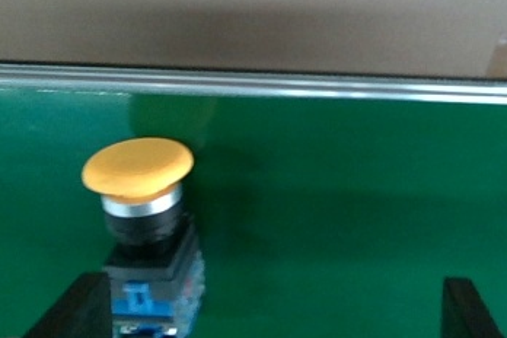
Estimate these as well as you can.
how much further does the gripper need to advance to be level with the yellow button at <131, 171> Around 0.046 meters to go.
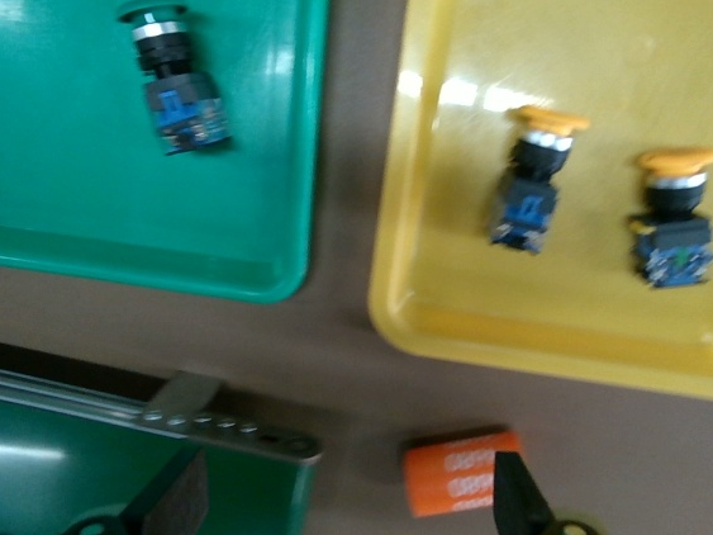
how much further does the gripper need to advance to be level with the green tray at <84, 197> Around 0.173 meters to go.
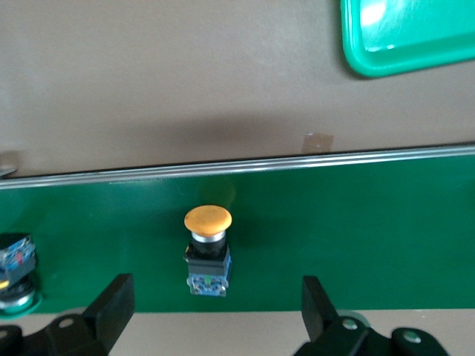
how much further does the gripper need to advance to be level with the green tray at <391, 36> Around 0.113 meters to go.
